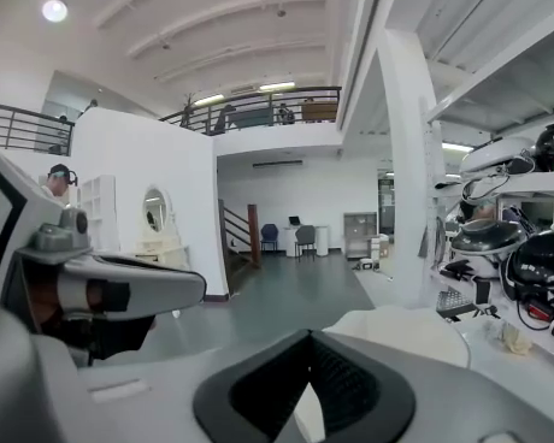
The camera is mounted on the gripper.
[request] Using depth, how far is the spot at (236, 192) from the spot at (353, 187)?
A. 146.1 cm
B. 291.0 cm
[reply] B.
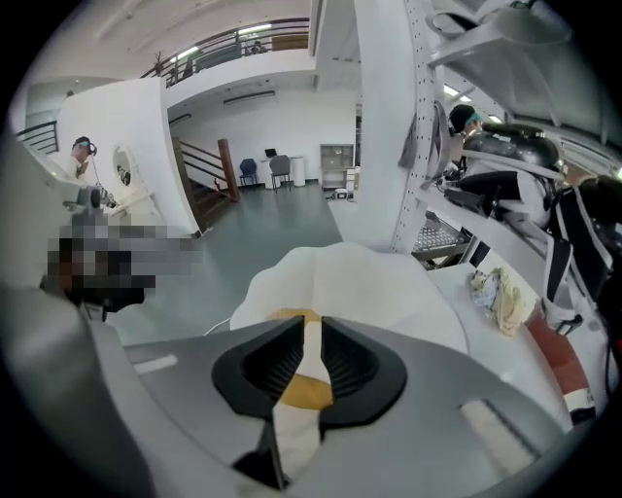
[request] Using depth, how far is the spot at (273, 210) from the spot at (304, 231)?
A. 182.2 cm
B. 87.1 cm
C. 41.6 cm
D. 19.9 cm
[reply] B.
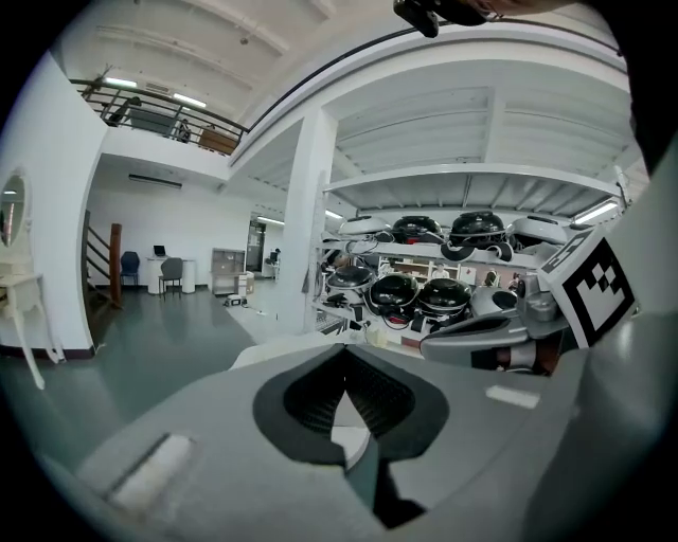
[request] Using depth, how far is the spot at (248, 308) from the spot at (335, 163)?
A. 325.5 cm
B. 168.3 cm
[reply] A.
